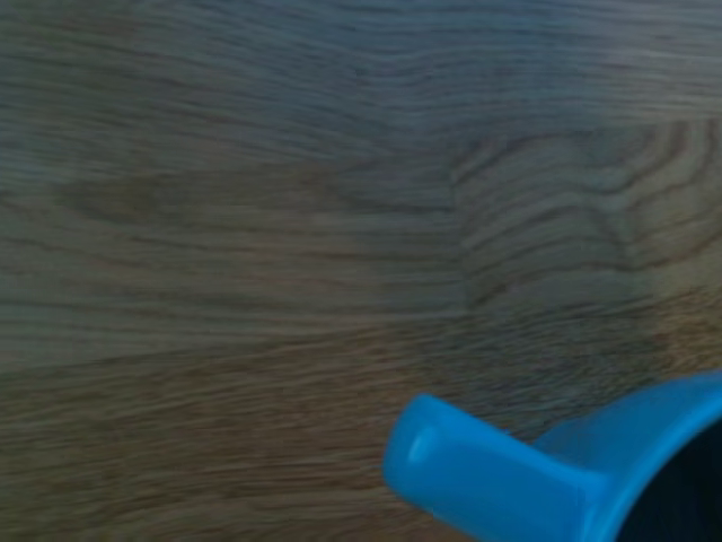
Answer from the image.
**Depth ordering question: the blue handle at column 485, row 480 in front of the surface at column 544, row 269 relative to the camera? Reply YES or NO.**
YES.

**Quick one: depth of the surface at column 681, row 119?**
About 21 centimeters.

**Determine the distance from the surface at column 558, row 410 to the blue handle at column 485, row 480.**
About 11 centimeters.

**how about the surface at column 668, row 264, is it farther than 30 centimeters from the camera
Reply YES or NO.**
NO.

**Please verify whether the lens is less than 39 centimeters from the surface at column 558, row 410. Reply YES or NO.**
YES.

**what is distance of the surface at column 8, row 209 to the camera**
About 19 centimeters.

